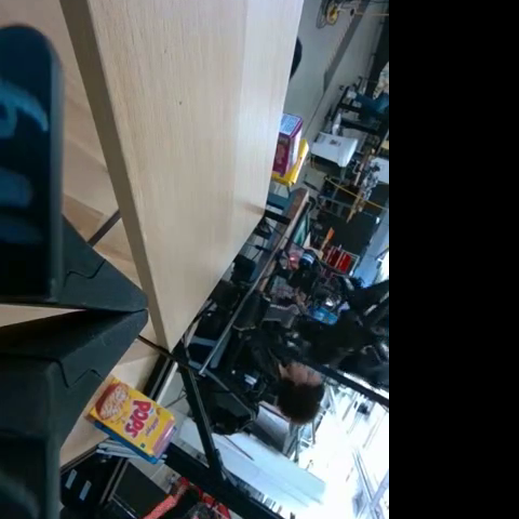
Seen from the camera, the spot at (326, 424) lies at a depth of 4953 millimeters.
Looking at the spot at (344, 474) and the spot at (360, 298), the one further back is the spot at (344, 474).
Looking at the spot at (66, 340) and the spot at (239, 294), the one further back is the spot at (239, 294).
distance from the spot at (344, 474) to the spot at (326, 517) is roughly 591 millimeters
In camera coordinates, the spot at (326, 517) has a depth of 4406 millimeters.
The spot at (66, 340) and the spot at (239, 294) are 670 millimeters apart.
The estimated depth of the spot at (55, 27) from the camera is 256 millimeters.
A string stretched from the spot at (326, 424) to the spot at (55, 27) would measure 5720 millimeters.
